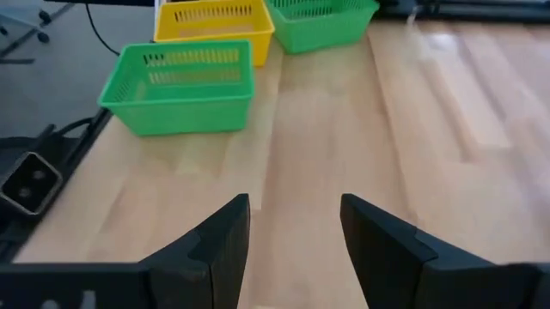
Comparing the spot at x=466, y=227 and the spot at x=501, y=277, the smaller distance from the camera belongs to the spot at x=501, y=277.
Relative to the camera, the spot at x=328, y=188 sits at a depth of 272 millimeters.
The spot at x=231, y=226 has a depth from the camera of 75 millimeters.
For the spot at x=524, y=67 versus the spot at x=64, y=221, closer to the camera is the spot at x=64, y=221.
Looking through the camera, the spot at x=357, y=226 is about 90 millimeters away.
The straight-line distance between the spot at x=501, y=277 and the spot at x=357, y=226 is 49 millimeters.
